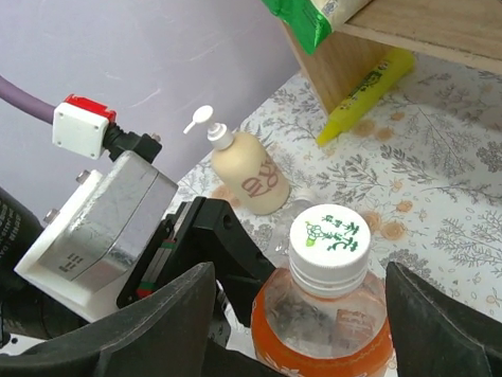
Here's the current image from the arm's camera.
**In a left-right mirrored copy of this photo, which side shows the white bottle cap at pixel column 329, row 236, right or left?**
left

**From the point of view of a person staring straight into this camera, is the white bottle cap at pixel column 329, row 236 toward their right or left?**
left

